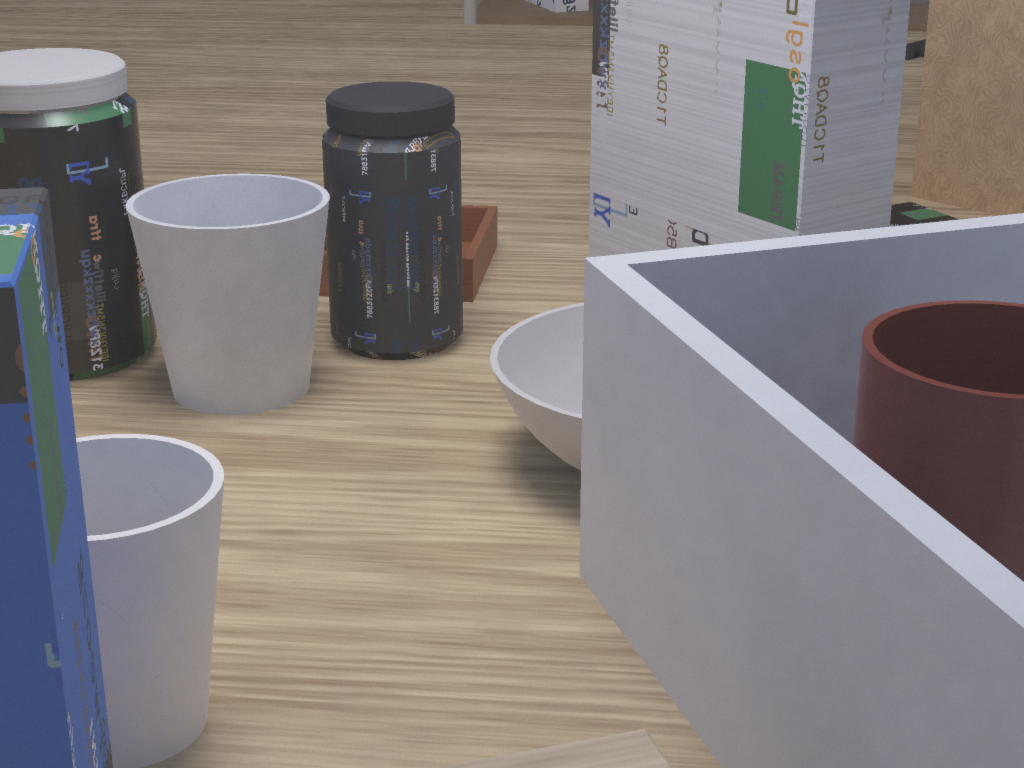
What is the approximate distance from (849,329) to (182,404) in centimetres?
31.2

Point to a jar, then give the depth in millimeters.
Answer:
[393, 219], 750 millimeters

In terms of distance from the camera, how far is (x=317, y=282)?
72.3 centimetres

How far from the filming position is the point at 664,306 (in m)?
0.497

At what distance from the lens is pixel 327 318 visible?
0.837 metres

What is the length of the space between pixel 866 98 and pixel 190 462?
0.384 m

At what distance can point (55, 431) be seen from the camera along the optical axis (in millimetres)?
341

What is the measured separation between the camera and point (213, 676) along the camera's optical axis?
52.5 cm

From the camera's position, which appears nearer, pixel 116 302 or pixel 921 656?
pixel 921 656

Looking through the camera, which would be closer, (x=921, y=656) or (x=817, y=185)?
(x=921, y=656)

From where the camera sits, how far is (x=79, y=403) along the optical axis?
73.4cm

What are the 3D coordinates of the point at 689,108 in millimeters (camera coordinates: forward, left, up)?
(778, -85, 132)

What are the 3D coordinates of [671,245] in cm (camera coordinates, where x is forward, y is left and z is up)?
(81.2, -8.0, 6.9)

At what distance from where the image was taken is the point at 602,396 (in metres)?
0.541

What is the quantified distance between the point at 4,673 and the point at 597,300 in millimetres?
262

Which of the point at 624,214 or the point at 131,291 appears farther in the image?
the point at 624,214

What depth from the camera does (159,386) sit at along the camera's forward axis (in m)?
0.752

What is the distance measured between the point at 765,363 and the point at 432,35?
107.8 centimetres
